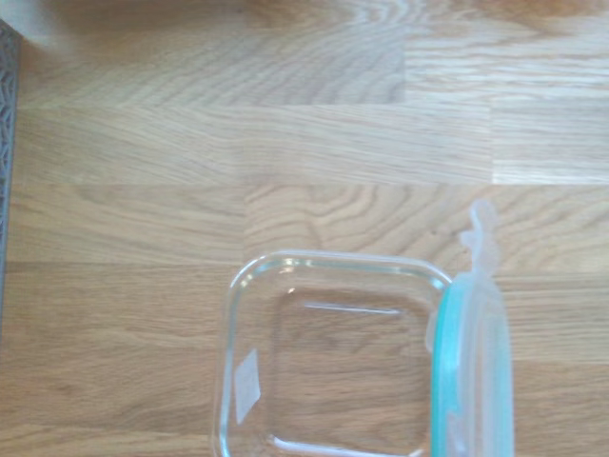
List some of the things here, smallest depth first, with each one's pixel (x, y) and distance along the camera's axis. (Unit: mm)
- clear glass food container: [323, 353]; 337 mm
- gray plastic basket: [9, 40]; 380 mm

